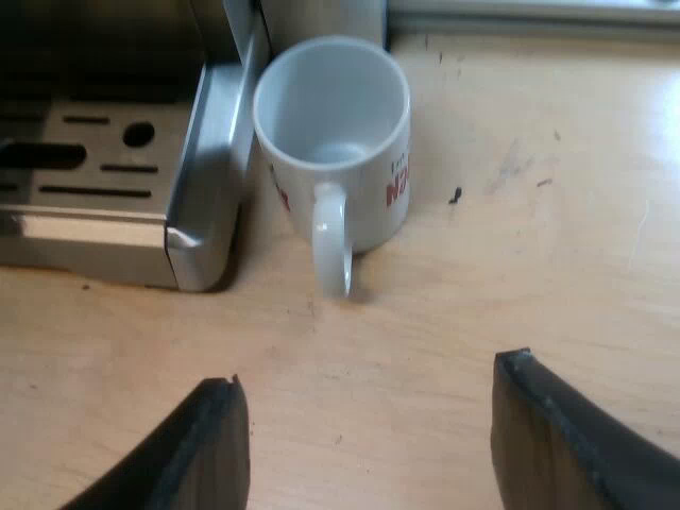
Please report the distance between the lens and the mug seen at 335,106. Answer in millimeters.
Approximately 379 mm.
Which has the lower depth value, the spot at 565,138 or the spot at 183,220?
Going with the spot at 183,220.
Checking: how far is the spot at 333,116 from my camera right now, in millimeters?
Its depth is about 386 mm.
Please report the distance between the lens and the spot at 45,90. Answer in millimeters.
Around 398 mm.
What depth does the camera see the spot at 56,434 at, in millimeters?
371 mm, roughly.
